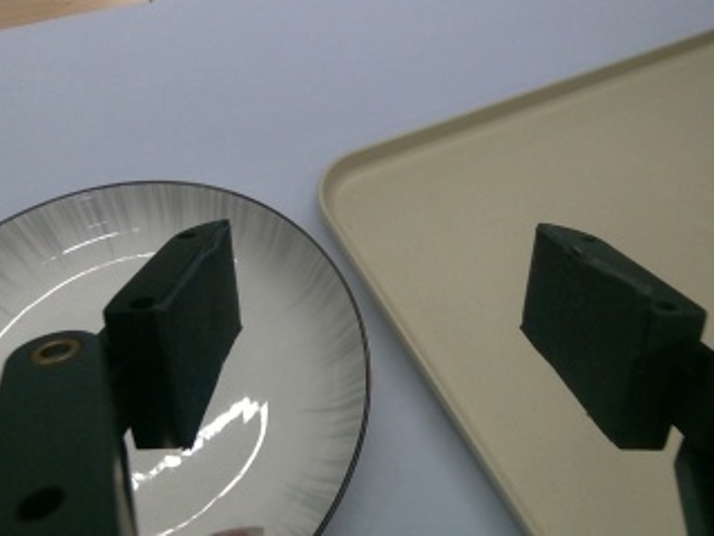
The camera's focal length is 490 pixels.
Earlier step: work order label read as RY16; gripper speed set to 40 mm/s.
Question: How much farther from the viewer is the spot at 576,190 than the plate at 45,278? I need it in meters.
Answer: Around 0.065m deeper.

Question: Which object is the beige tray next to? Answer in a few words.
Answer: A round grey plate

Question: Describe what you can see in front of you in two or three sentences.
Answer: A shiny, round grey plate with a dark rim sits on the left, and a beige tray with a raised edge and a rounded corner is on the right. Both rest on a pale bluish surface. My two dark gripper fingers are in the foreground, one on each side.

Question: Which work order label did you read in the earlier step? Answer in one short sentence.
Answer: The work order label was RY16.

Question: Is the distance from the camera to the spot at 21,378 greater than the distance to the spot at 83,246? Reply YES or NO.
Answer: NO

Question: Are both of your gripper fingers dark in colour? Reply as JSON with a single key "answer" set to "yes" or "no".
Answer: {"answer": "yes"}

Question: In this picture, how far from the camera is the spot at 39,514? I need it in meters.
Answer: The depth is 0.048m.

